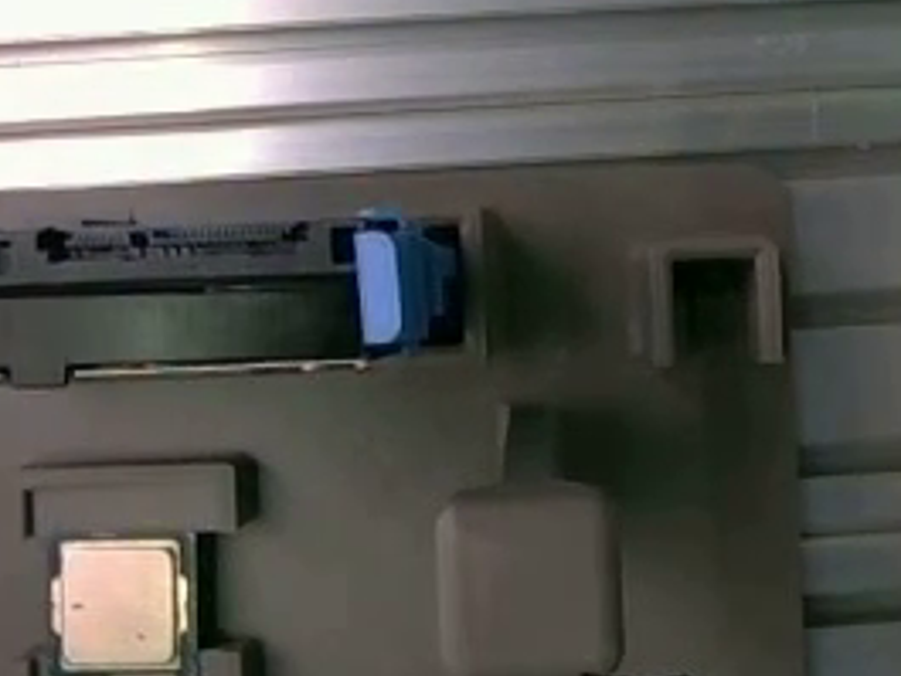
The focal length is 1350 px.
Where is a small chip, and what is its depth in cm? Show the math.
Location: (124, 585)
Edges: (52, 608), (188, 608)
Apparent size = 188 - 52 = 136 px
Actual size ≈ 3.4 cm
Depth = focal length * actual size / apparent size = 1350 * 3.4 / 136 = 33.8 cm
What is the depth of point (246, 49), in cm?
35.9
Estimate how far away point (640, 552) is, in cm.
35.1
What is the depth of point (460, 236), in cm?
31.6
